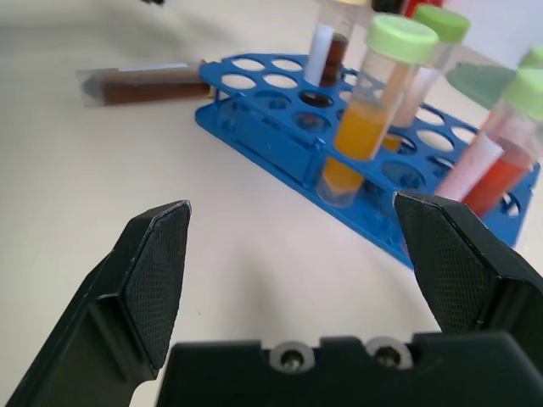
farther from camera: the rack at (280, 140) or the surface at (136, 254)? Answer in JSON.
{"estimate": "rack at (280, 140)"}

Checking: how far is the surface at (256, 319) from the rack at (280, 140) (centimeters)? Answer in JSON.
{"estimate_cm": 12.3}

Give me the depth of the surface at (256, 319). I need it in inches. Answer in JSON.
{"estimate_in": 6.7}

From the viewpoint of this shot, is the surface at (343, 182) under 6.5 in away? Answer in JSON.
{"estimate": false}

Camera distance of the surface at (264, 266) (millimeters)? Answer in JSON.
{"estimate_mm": 194}

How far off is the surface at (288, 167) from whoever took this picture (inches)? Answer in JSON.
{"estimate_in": 9.5}

